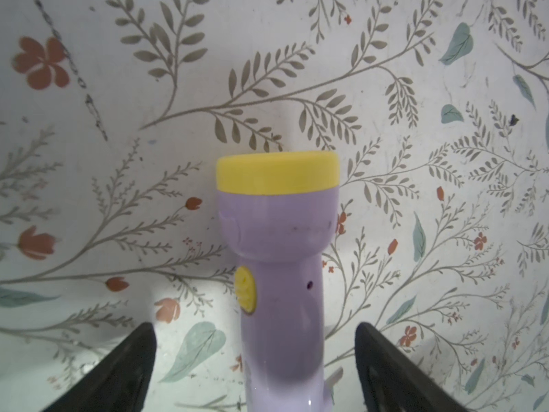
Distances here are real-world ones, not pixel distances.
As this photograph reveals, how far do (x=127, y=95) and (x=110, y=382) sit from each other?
0.091m

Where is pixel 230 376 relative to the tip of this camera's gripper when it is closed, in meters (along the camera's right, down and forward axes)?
(-0.016, 0.030, 0.020)

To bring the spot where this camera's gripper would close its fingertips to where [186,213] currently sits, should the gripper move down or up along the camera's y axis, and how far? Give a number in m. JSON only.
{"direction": "up", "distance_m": 0.047}

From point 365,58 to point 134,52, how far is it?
109mm

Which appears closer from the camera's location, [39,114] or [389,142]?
[39,114]

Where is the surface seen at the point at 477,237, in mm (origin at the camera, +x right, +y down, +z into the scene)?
(147, 21, 179)

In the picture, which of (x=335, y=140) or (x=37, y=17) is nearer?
(x=37, y=17)

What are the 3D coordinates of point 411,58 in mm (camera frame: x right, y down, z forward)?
(76, -78, 135)

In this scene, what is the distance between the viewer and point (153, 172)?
9.1cm

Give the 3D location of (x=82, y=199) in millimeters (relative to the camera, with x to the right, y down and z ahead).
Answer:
(-73, -2, 83)

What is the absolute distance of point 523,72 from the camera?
0.175 metres

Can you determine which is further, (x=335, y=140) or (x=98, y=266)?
(x=335, y=140)

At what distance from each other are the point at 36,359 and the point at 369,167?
0.171 metres

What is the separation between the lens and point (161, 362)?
0.101m

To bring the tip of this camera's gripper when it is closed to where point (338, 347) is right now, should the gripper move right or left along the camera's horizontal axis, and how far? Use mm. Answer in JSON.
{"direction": "right", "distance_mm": 44}

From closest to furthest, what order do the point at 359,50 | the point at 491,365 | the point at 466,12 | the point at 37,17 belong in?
the point at 37,17, the point at 359,50, the point at 466,12, the point at 491,365

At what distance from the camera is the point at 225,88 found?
98mm

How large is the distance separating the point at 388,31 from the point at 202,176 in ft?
0.399

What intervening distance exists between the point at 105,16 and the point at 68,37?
1.5 cm

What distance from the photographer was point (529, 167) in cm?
19.3

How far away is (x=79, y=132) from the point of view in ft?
0.262

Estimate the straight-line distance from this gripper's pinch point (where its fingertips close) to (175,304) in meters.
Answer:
0.039

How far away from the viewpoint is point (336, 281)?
0.440 ft

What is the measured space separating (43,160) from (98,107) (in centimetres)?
2.6

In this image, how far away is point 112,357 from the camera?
0.071 meters

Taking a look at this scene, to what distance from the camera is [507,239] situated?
0.193m

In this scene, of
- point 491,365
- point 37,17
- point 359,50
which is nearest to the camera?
point 37,17
